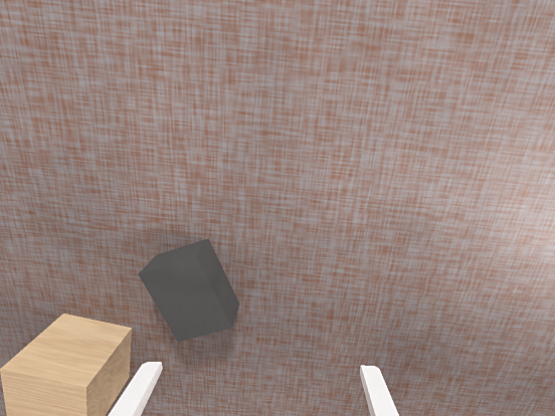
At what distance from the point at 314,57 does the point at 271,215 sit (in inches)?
2.97

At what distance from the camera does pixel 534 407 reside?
0.611 ft

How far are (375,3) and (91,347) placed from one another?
0.722ft

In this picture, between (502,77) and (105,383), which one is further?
(105,383)

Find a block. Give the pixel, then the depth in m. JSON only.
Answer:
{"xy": [191, 290], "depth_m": 0.153}

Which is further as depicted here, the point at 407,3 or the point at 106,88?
the point at 106,88

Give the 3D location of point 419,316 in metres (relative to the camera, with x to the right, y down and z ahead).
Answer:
(0.082, 0.062, 0.171)

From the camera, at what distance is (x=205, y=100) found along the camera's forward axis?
0.143 m

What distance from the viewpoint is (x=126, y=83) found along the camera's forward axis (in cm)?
14.4

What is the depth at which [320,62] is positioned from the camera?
13.4 cm

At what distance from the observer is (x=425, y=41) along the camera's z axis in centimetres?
12.8

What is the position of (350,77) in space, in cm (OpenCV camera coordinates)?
(3.2, -5.7, 13.5)

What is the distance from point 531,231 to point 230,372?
0.622 ft

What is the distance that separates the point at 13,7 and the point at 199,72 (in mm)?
83

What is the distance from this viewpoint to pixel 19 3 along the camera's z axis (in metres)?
0.137

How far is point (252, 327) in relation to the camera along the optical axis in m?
0.183

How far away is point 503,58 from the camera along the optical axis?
128 millimetres
